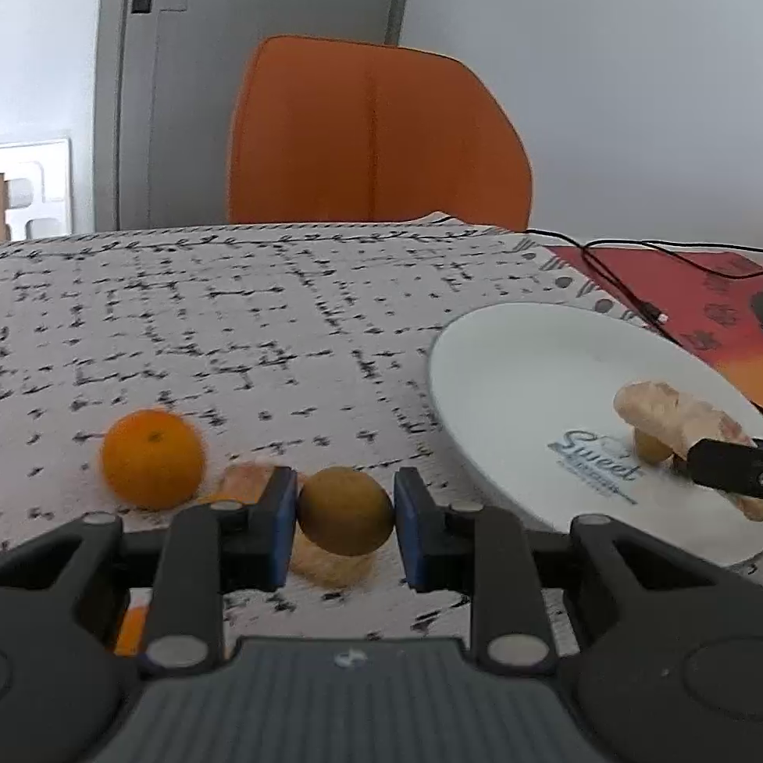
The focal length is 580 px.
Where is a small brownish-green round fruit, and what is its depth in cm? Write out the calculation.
Location: (344, 507)
Opposite edges: (345, 467), (345, 555)
Size in pixels = 555 - 467 = 88 px
Real size ≈ 2.2 cm
Depth = focal length × real size / size in pixels = 580 × 2.2 / 88 = 14.5 cm
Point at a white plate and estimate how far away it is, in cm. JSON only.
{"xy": [521, 380], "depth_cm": 31.7}
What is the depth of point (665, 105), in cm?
86.1
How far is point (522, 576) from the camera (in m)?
0.079
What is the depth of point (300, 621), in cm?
18.8
